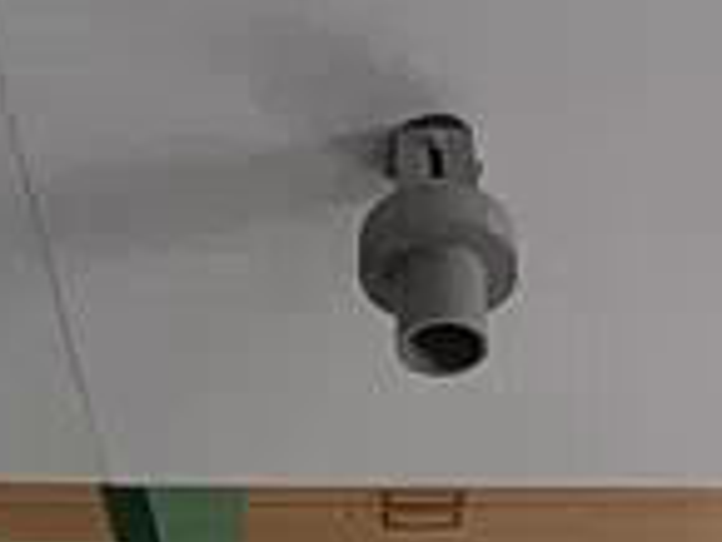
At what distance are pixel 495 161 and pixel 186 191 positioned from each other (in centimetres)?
15.1

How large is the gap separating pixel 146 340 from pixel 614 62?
30.2 centimetres

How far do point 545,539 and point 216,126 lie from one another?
1558 millimetres

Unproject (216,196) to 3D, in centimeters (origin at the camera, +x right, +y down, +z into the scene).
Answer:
(-7.1, -3.7, 52.7)

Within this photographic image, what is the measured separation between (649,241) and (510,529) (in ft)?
4.621

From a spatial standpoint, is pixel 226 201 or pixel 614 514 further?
pixel 614 514

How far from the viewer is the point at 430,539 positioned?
6.276 feet

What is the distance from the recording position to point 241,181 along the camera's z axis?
52.0 cm

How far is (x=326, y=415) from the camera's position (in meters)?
0.665

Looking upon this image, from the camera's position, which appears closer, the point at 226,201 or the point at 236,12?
the point at 236,12

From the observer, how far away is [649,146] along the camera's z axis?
0.504m

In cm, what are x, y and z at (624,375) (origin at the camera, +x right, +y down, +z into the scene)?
(15.4, 6.0, 63.4)

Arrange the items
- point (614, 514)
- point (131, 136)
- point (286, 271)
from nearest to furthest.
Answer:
point (131, 136) → point (286, 271) → point (614, 514)

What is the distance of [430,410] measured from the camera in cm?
66.2

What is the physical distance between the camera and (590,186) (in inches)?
20.63

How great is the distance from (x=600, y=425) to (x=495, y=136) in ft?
0.818

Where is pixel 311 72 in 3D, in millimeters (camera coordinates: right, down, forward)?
(-22, -89, 473)

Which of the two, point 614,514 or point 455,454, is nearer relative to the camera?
point 455,454

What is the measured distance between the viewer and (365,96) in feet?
1.582

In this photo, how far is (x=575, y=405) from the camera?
0.656 meters

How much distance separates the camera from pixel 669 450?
2.272ft

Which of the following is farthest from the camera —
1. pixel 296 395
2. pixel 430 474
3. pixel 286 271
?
pixel 430 474

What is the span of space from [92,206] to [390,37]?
17.9cm
